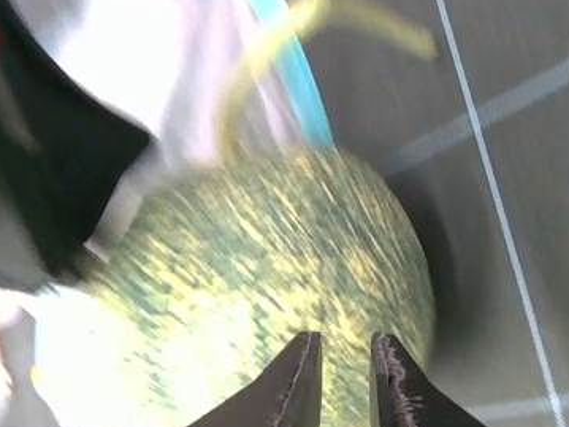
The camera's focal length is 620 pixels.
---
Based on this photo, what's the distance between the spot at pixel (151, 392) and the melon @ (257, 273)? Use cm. 5.1 cm
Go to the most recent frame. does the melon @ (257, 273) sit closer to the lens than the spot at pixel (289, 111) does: yep
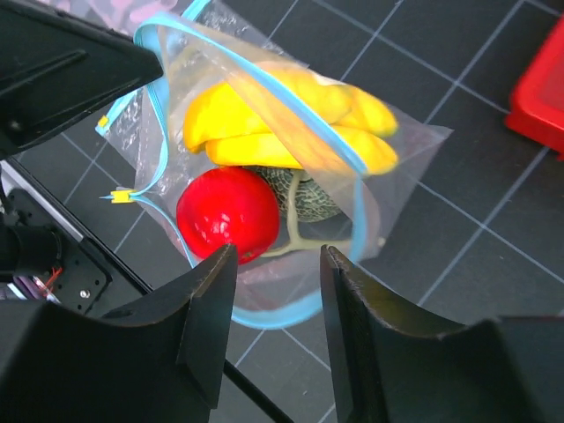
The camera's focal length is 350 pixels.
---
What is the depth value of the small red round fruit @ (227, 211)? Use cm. 23.2 cm
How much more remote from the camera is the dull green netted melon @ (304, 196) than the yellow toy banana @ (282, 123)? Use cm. 9.6 cm
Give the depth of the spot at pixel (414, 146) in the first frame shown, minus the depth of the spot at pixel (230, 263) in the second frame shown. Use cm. 13.1 cm
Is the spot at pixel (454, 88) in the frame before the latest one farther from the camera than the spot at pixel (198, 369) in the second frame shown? yep
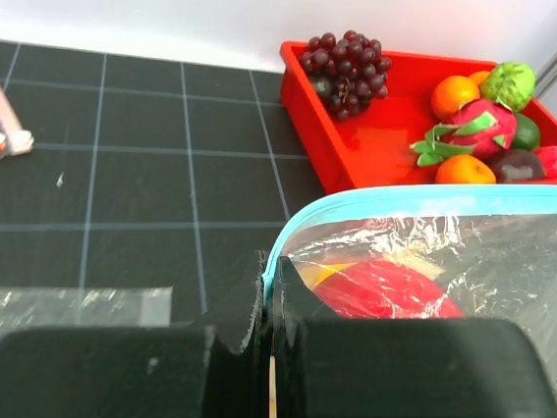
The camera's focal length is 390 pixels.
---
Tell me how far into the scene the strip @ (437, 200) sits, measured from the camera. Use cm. 19.2 cm
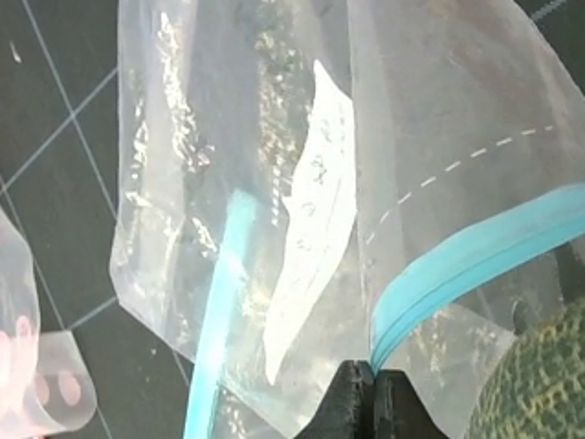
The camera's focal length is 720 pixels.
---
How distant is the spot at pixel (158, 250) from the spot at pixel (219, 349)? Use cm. 6.8 cm
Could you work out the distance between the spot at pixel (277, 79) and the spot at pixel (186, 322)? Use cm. 15.5 cm
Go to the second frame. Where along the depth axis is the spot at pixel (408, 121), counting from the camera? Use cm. 36.7 cm
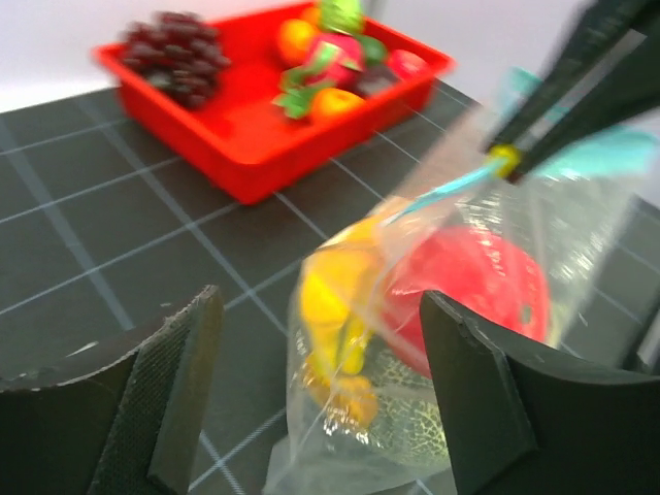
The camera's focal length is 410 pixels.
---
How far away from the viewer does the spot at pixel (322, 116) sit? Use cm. 53.2 cm
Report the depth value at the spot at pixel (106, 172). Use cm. 46.7 cm
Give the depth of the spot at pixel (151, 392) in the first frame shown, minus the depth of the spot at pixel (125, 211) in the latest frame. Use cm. -23.6 cm
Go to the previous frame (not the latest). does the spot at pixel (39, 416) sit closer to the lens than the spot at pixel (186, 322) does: nope
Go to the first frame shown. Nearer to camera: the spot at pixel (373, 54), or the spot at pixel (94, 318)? the spot at pixel (94, 318)
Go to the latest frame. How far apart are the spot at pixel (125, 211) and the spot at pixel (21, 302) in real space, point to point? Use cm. 13.0 cm
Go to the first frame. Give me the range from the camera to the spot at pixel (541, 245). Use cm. 21.6 cm
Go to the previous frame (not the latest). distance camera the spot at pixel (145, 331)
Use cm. 45.2 cm
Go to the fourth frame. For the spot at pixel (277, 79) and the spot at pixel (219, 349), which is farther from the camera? the spot at pixel (219, 349)
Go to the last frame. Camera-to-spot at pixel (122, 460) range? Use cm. 7.5 cm
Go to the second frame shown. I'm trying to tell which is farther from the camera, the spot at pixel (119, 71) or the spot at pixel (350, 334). the spot at pixel (119, 71)
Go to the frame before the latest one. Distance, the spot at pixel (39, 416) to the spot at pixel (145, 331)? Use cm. 11.3 cm
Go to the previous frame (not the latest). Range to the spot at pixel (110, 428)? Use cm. 49.6 cm
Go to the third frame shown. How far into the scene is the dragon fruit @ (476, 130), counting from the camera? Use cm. 52.5 cm
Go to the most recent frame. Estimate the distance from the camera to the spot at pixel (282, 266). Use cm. 41.7 cm
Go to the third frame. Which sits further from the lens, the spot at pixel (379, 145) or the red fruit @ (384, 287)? the spot at pixel (379, 145)
